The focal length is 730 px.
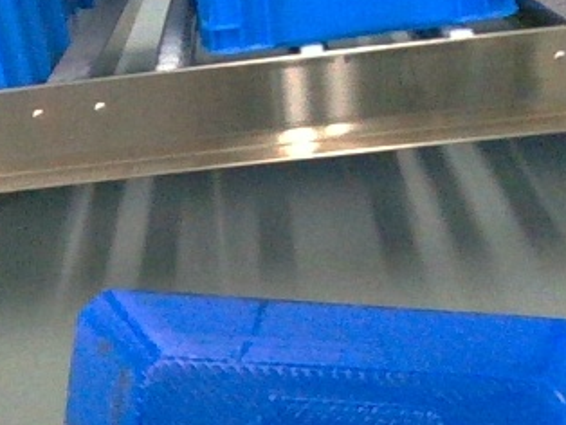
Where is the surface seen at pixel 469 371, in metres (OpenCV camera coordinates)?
(0.015, 0.013, 0.062)

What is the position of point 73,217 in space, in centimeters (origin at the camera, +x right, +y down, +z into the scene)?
(-33.5, 0.7, 113.3)

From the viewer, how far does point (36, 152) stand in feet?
2.24

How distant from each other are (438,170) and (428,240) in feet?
0.56

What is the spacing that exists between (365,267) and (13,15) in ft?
1.84

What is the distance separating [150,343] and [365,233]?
1.00 meters

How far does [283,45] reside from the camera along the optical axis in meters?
0.71

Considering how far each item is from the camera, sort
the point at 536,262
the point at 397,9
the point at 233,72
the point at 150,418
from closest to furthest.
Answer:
the point at 150,418, the point at 233,72, the point at 397,9, the point at 536,262

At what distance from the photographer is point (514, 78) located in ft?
2.24

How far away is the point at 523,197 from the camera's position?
109.0 cm

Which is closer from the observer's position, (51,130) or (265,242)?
(51,130)

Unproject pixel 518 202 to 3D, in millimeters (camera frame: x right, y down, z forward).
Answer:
(337, -13, 1083)

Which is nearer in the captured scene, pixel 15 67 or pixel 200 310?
pixel 200 310

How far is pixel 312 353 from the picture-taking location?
6.2 centimetres

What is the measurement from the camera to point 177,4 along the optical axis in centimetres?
95.3

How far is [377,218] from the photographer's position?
107.5cm

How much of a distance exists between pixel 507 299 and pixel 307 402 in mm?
916

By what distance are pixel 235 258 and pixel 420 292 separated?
0.850ft

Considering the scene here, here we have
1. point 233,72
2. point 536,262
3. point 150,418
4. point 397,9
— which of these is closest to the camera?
point 150,418

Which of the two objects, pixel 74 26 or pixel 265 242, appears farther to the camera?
pixel 265 242

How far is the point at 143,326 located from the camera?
0.207ft

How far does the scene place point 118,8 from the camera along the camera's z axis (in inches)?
35.51

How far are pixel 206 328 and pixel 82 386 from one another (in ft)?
0.04
